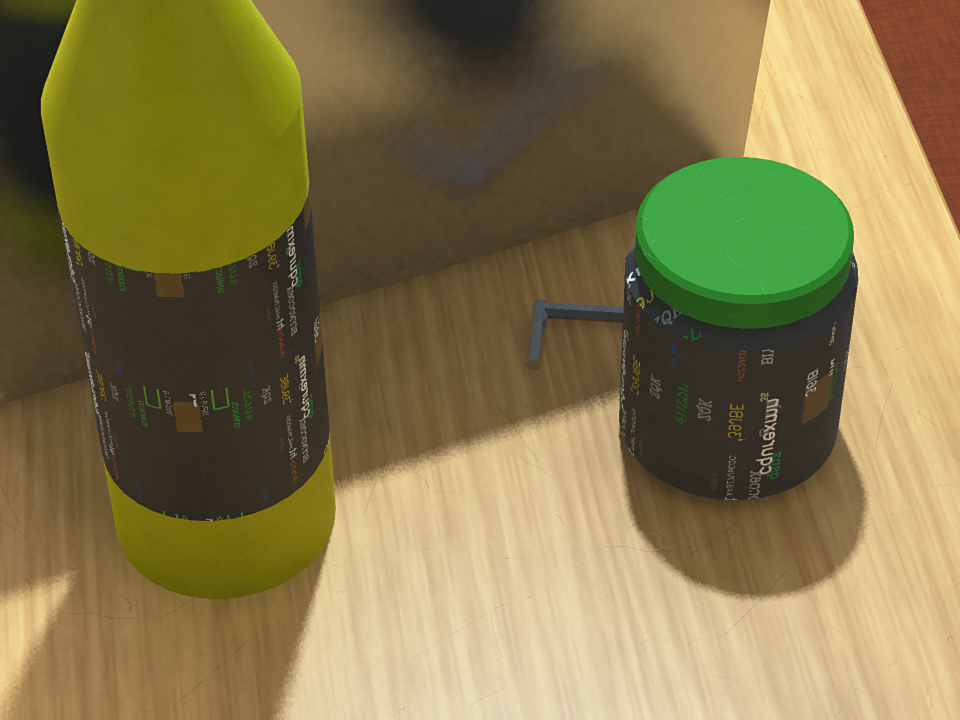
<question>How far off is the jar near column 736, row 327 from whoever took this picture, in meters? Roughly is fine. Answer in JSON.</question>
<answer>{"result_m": 0.79}</answer>
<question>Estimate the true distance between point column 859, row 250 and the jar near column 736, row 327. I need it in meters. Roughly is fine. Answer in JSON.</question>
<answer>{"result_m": 0.17}</answer>
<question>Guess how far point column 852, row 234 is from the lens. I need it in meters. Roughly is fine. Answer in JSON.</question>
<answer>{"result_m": 0.80}</answer>
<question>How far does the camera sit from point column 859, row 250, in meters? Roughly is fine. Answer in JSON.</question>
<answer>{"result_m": 0.94}</answer>
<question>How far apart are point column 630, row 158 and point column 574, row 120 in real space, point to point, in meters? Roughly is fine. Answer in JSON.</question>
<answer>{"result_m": 0.04}</answer>
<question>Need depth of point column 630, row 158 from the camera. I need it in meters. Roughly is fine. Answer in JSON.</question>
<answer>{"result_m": 0.93}</answer>
